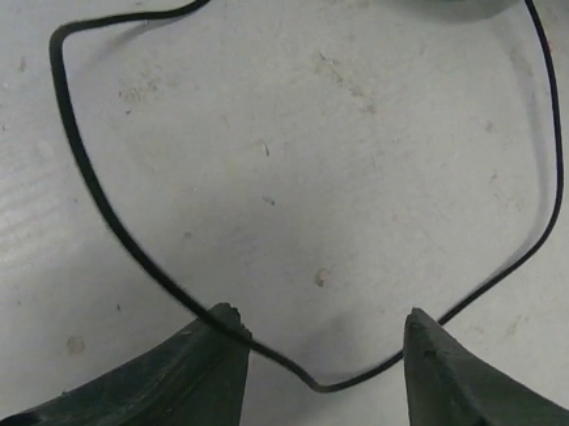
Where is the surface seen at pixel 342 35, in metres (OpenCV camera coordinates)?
(0.021, -0.062, 0.202)

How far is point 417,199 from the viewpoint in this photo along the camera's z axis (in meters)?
0.208

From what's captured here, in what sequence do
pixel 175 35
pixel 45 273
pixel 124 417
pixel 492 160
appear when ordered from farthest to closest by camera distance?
pixel 492 160
pixel 175 35
pixel 45 273
pixel 124 417

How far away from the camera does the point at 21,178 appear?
160 millimetres

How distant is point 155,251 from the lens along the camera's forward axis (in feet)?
0.562

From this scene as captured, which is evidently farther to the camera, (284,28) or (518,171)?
(518,171)

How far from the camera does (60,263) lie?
16.1cm

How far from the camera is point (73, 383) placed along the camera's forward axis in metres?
0.159

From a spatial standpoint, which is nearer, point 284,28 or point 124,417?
point 124,417

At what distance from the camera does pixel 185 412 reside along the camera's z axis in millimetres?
91

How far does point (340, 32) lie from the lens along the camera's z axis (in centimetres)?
20.2

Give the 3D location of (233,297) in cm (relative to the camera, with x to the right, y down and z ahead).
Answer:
(-1.6, 2.7, 17.9)

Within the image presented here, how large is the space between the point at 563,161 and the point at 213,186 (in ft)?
0.511

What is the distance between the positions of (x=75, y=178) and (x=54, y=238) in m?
0.018

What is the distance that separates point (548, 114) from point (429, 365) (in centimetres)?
18.0

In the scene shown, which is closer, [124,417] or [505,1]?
[124,417]

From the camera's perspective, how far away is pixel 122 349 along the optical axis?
16.5 cm

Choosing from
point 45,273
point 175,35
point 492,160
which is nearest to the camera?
point 45,273

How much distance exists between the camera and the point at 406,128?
0.209m

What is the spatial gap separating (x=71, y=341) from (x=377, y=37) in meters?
0.144

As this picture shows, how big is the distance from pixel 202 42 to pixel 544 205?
153mm

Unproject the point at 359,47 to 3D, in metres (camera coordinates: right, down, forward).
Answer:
(0.027, -0.059, 0.204)
